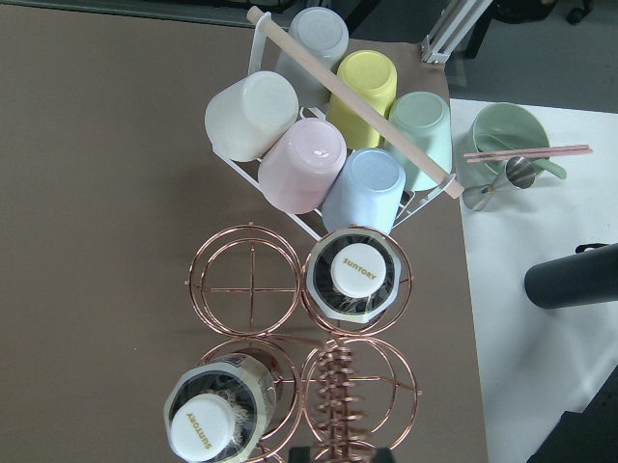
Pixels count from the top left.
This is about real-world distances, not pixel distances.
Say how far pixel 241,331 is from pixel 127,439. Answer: 15.3 cm
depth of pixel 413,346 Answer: 53.4 cm
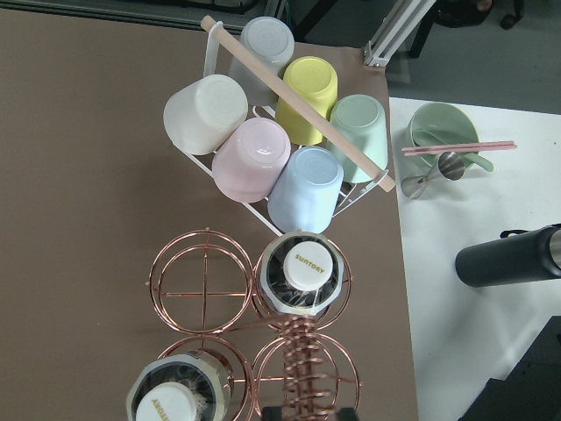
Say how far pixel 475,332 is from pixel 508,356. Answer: 6.9 cm
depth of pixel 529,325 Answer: 70.6 cm
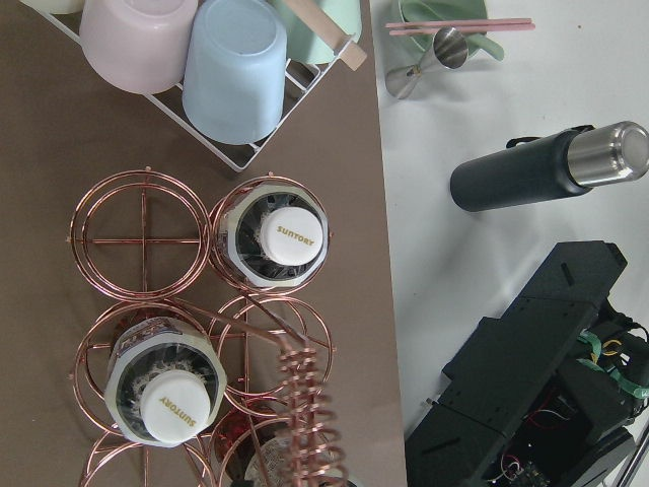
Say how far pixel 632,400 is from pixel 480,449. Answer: 29.2 cm
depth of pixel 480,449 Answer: 48.5 cm
